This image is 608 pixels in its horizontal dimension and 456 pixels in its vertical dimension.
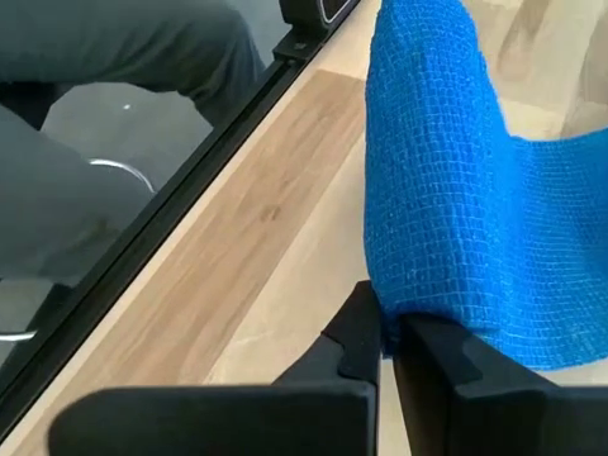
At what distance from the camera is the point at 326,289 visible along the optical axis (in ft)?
0.517

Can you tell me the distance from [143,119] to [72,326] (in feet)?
4.326

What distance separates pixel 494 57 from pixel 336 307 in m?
0.165

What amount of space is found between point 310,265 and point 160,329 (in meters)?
0.062

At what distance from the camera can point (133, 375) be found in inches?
6.00

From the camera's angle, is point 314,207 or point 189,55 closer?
point 314,207

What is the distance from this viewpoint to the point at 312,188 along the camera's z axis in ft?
0.611

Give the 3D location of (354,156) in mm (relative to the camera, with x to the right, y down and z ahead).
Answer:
(24, -34, 192)

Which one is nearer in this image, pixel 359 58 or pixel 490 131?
pixel 490 131

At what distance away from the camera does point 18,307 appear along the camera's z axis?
1.005 m

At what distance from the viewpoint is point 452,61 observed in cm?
10.3

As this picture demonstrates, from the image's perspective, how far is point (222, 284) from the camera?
0.167 meters

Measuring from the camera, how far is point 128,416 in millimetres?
37

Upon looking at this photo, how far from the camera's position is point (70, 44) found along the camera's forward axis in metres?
0.538

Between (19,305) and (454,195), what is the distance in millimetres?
1157

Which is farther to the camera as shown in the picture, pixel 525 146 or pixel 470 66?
pixel 525 146

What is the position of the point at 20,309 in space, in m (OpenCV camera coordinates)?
(-0.642, 0.187, 1.002)
